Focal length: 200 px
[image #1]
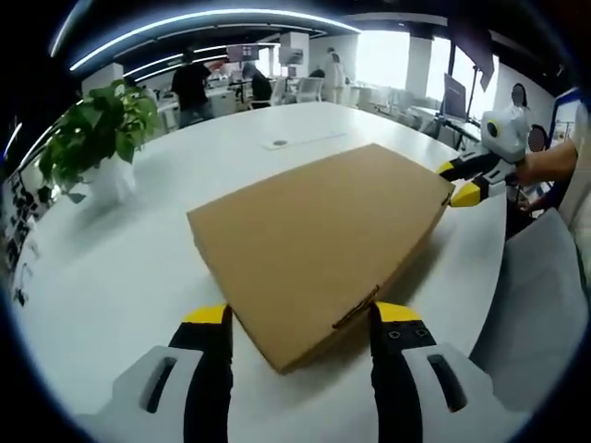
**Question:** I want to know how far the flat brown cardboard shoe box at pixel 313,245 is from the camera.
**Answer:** About 5.2 inches.

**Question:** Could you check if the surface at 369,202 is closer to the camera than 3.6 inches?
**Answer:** no

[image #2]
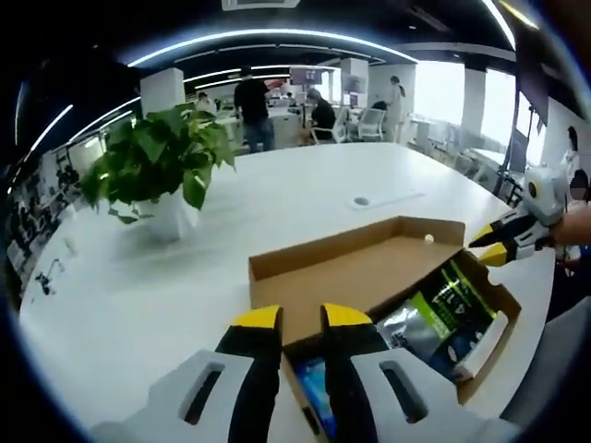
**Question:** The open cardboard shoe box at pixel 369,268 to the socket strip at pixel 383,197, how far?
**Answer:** I'd say 12.5 inches.

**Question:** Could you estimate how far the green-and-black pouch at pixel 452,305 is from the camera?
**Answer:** Maybe 6.9 inches.

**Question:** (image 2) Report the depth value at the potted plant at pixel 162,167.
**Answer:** Depth: 10.7 inches.

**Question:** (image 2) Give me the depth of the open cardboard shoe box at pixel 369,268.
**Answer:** It's 10.4 inches away.

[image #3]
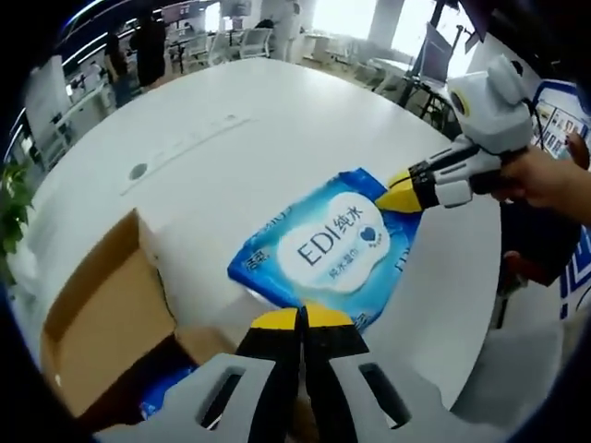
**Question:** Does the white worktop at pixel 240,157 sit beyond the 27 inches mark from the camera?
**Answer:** no

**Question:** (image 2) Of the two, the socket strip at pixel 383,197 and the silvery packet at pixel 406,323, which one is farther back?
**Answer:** The socket strip is more distant.

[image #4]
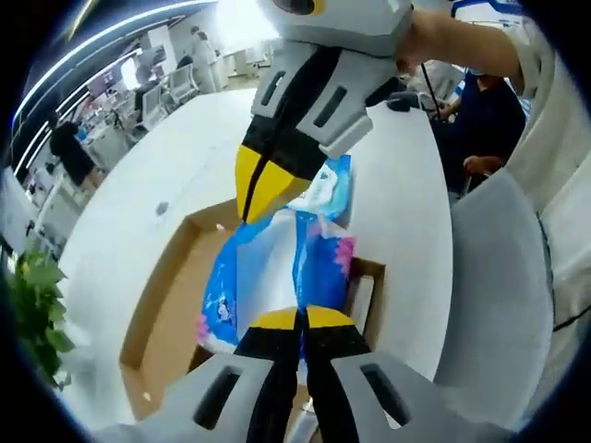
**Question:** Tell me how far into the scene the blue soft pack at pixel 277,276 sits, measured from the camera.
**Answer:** Roughly 5.3 inches.

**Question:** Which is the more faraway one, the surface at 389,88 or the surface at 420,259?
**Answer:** I'd go with the surface at 420,259.

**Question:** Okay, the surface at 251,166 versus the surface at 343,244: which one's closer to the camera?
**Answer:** The surface at 251,166 is closer to the camera.

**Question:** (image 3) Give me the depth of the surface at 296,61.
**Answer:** About 114.3 inches from the camera.

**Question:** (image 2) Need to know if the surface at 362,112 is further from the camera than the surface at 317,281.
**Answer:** yes

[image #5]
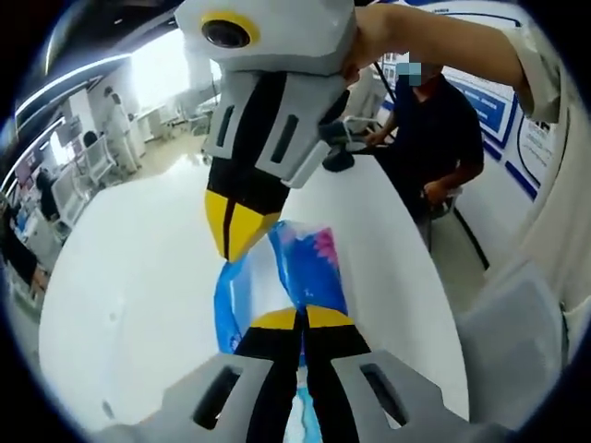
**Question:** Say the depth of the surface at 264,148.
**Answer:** 3.8 inches, roughly.

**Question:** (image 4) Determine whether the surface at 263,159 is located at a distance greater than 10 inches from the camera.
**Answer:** no

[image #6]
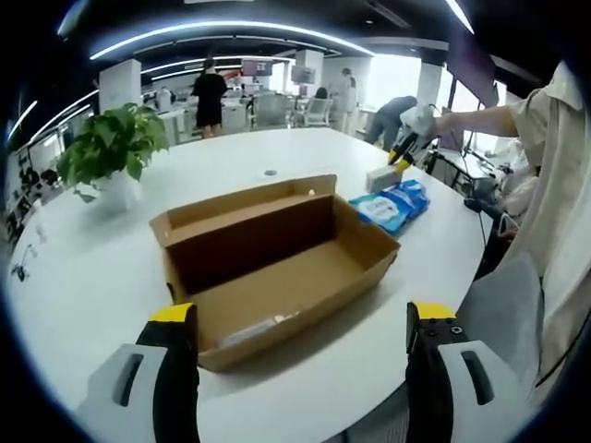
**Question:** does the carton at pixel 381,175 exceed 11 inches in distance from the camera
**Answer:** yes

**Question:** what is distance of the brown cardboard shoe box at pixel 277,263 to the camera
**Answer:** That's 12.6 inches.

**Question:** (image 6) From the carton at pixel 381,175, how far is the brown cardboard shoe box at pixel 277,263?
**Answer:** approx 13.5 inches

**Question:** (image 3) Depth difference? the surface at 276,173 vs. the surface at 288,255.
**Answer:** Around 4.5 inches deeper.

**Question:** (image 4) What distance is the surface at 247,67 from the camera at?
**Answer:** I'd say 130.2 inches.

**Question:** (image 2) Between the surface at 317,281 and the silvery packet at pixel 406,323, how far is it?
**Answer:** About 5.3 inches.

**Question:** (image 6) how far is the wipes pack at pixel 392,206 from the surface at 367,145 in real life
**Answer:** My estimate is 27.5 inches.

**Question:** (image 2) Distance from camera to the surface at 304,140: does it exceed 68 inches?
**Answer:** yes

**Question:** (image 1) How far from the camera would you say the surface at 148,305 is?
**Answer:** That's 6.7 inches.

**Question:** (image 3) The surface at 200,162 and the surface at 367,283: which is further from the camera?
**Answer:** The surface at 200,162 is farther.

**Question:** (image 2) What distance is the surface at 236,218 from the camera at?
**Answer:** Close to 18.0 inches.

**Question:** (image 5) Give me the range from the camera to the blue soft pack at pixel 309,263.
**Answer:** Looks like 5.4 inches.

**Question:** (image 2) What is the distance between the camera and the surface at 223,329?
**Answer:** Somewhere near 9.1 inches.

